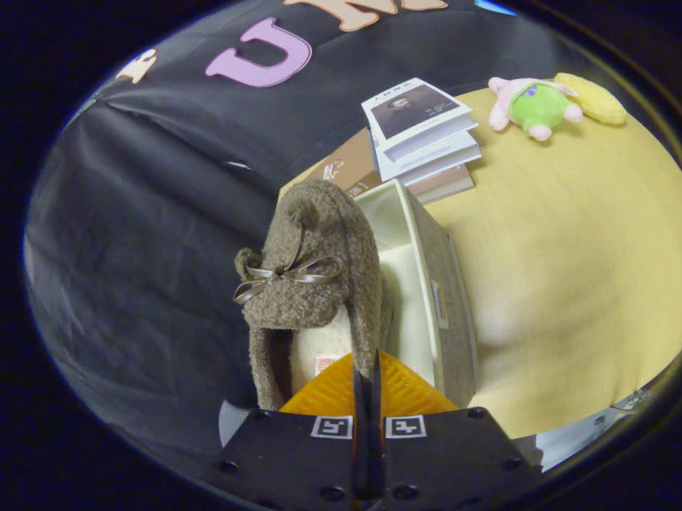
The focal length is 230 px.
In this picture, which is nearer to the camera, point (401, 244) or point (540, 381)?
point (540, 381)

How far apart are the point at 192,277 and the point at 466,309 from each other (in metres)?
0.802

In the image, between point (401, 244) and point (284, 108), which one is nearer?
point (401, 244)

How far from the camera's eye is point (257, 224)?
2.986 ft

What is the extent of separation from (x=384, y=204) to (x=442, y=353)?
182 millimetres

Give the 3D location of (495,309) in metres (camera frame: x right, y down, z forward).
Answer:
(0.199, 0.080, 0.248)

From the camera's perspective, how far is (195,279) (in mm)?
696

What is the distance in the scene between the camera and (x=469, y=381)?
0.196 m

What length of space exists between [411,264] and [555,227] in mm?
235

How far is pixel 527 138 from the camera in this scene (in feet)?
0.901

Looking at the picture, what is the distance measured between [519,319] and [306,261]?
27.2 cm

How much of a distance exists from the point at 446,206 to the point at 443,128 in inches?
6.04

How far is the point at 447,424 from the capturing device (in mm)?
53

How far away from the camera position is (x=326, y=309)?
12.3 centimetres

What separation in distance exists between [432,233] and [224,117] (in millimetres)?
896

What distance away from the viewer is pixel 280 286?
5.18 inches

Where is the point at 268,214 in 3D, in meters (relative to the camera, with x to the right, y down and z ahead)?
(-0.313, -0.199, 0.949)

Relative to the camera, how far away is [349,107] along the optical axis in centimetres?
66.8

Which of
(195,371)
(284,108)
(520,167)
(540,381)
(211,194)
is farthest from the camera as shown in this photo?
(211,194)

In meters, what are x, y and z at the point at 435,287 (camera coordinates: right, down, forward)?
(0.074, 0.029, 0.170)

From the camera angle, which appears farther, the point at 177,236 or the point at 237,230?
the point at 237,230

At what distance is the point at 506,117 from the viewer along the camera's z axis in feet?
0.918

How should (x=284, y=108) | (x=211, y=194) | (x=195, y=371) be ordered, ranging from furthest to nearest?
(x=211, y=194)
(x=284, y=108)
(x=195, y=371)
